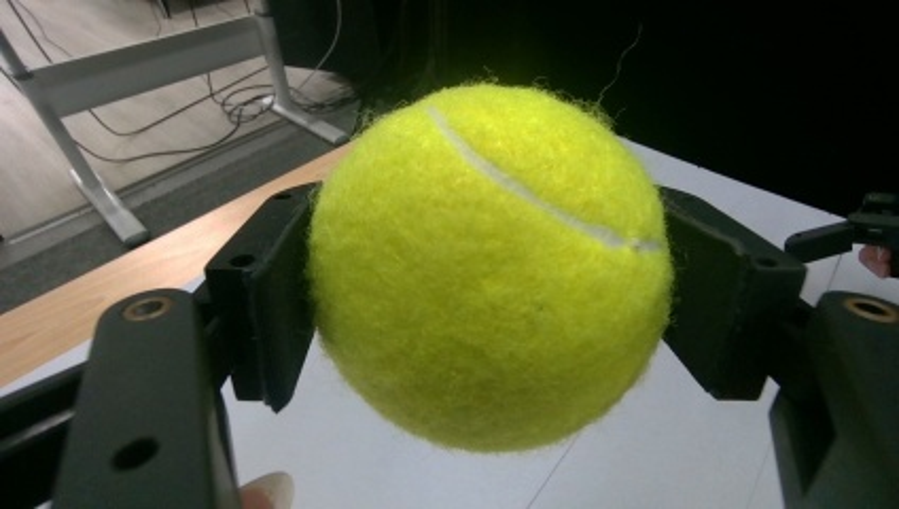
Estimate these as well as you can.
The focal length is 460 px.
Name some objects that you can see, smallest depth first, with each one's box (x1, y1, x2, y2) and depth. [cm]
white metal table frame: [0, 2, 348, 248]; 135.1 cm
black cable: [223, 85, 274, 123]; 203.2 cm
black cable: [290, 87, 358, 115]; 206.1 cm

